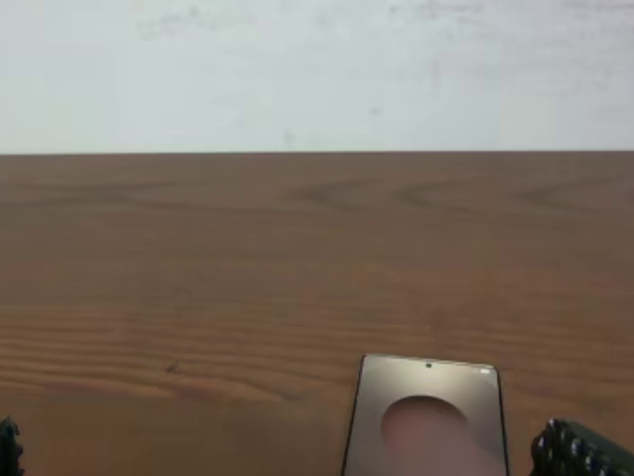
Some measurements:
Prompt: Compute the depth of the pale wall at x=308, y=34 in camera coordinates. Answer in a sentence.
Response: In this image, the depth of the pale wall at x=308, y=34 is roughly 561 millimeters.

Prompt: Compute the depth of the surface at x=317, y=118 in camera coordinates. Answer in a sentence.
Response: In this image, the depth of the surface at x=317, y=118 is roughly 604 millimeters.

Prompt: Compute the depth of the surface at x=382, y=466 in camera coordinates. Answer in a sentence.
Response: In this image, the depth of the surface at x=382, y=466 is roughly 272 millimeters.

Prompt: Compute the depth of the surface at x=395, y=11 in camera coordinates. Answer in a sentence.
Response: In this image, the depth of the surface at x=395, y=11 is roughly 549 millimeters.

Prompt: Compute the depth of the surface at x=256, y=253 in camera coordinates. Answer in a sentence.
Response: In this image, the depth of the surface at x=256, y=253 is roughly 451 millimeters.

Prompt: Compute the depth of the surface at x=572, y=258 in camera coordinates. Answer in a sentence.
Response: In this image, the depth of the surface at x=572, y=258 is roughly 439 millimeters.

